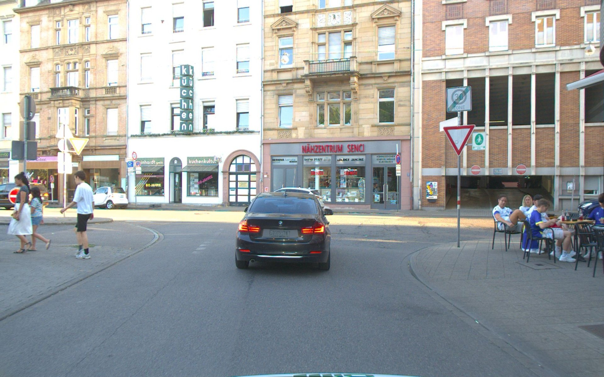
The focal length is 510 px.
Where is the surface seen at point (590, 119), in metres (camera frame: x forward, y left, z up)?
(34.99, -19.56, 4.33)

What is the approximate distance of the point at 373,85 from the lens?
33917mm

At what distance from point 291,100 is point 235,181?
7081mm

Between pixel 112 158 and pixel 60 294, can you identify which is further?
pixel 112 158

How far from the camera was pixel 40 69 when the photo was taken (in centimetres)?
4360

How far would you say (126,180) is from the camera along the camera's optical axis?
40.5m

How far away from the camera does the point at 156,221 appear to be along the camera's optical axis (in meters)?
23.2

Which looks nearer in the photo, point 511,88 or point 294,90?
point 511,88

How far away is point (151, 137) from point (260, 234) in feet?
109

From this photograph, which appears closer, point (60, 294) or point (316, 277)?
point (60, 294)

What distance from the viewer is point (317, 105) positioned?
35323 mm

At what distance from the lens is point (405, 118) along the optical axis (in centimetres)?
3320

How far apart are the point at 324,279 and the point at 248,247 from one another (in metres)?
1.40

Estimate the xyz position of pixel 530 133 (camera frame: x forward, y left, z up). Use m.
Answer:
(30.86, -13.57, 2.98)

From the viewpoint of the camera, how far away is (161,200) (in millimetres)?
39481

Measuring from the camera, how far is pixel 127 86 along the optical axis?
40574 mm

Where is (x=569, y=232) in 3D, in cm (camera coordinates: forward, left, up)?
(990, -512, -87)

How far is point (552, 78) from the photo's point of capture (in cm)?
3249

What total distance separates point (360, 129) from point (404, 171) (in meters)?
4.03

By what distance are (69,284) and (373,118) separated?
27.4m

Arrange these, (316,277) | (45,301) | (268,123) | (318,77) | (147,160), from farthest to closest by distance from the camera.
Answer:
(147,160) → (268,123) → (318,77) → (316,277) → (45,301)

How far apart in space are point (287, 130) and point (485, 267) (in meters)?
27.2

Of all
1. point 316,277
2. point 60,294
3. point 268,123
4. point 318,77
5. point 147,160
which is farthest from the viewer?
point 147,160
